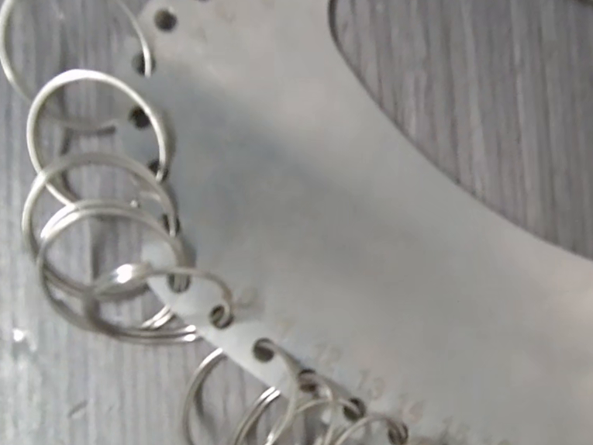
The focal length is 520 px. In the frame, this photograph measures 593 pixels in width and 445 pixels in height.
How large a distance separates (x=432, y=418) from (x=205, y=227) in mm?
56

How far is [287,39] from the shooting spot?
0.368ft

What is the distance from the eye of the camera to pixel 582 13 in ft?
0.37

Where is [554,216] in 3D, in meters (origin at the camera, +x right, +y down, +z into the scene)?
(0.055, -0.001, 0.104)

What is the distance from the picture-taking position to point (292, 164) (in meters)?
0.11

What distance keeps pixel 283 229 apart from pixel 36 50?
5.4cm

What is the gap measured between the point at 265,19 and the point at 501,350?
7.7cm

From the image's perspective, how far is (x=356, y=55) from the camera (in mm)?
113

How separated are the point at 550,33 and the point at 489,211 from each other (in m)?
0.04

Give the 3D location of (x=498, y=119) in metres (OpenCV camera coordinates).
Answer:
(0.043, -0.020, 0.109)

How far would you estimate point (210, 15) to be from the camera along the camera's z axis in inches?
4.47

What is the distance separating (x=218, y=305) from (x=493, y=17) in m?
0.08

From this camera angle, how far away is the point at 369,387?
9.6 cm

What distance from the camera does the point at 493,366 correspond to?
9.7 cm

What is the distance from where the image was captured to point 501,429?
95 millimetres

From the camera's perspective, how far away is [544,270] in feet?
0.33

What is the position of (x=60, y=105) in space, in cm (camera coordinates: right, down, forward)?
(-4.2, -1.9, 11.1)

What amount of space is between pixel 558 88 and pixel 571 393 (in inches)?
2.41
